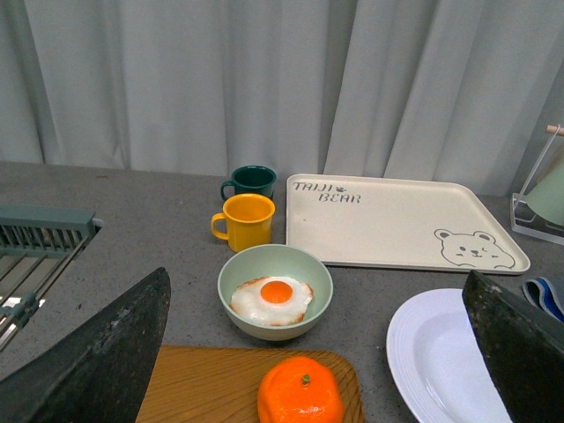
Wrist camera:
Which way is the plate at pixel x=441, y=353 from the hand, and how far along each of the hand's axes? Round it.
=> 17 centimeters to the right, 27 centimeters down and 19 centimeters forward
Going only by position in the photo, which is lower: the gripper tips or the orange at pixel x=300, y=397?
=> The orange at pixel x=300, y=397
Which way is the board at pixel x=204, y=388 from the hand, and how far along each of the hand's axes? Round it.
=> 9 centimeters to the left, 25 centimeters down and 14 centimeters forward
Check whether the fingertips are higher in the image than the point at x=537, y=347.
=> Yes
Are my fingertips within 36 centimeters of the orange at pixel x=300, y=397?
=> Yes
